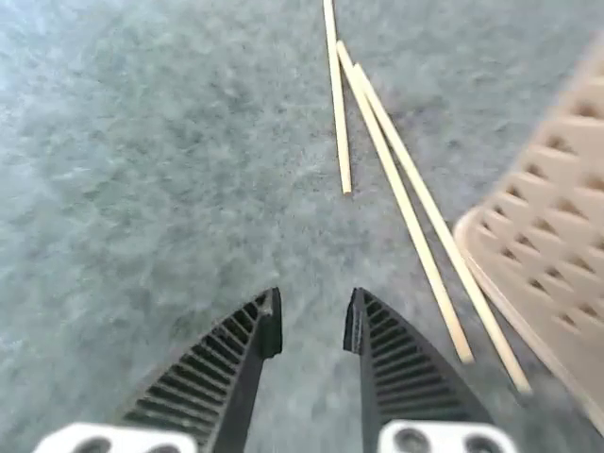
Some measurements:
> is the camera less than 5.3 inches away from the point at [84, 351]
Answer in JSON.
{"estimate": false}
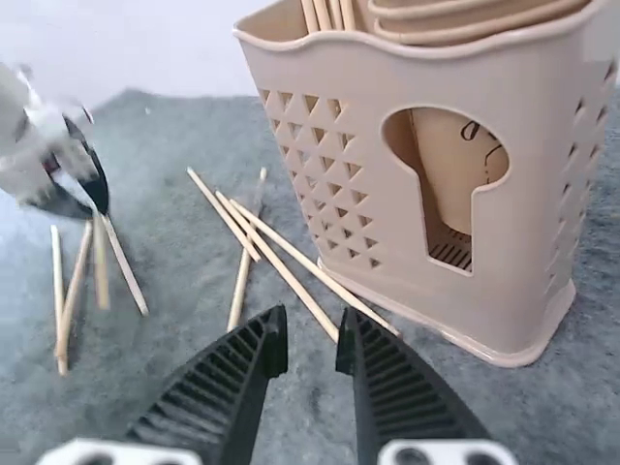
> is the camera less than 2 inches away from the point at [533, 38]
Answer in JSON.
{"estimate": false}
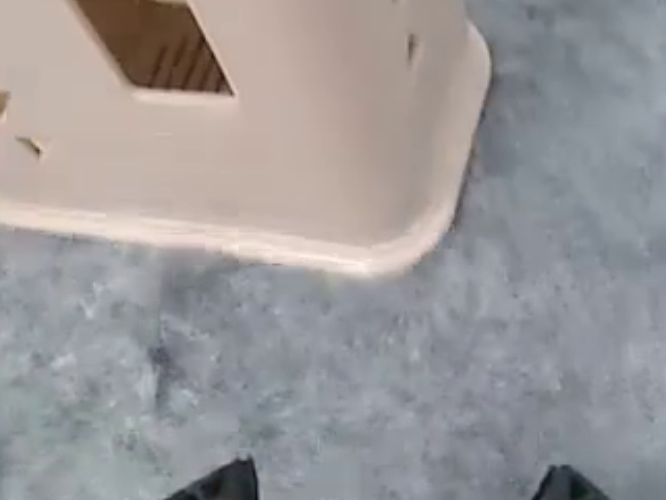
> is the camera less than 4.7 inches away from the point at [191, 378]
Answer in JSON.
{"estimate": false}
